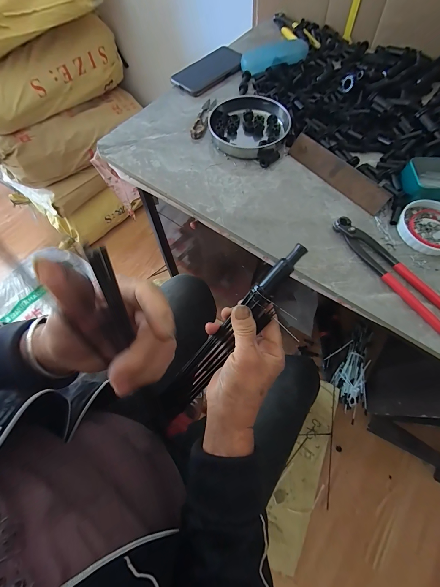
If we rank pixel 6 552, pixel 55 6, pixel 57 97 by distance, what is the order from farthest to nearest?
pixel 57 97
pixel 55 6
pixel 6 552

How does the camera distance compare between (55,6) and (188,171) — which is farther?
(55,6)

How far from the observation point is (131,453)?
0.310 metres

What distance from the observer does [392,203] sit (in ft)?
1.328

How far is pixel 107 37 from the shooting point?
1.020 m

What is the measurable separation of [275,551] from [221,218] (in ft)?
3.447

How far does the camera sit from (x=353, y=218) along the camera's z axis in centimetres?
40.5

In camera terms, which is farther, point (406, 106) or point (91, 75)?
point (91, 75)

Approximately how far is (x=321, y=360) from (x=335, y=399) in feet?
0.499

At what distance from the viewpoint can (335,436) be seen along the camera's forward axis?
96.7 cm

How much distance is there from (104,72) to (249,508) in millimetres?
1381

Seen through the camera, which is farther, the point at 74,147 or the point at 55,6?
the point at 74,147

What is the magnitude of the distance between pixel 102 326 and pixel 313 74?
0.649 meters

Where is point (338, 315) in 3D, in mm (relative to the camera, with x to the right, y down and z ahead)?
(518, 95, 1131)

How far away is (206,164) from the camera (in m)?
0.446

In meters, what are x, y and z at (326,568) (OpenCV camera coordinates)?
(0.338, 0.875, 0.825)

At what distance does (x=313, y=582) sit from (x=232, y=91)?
55.13 inches

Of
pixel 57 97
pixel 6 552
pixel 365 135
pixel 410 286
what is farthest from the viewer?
pixel 57 97

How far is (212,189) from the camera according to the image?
42.2 cm

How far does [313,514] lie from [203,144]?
1.156m

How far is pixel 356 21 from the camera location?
0.600 m

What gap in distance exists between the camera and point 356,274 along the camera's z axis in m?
0.359

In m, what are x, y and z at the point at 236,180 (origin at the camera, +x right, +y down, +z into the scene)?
(0.027, -0.190, 0.434)
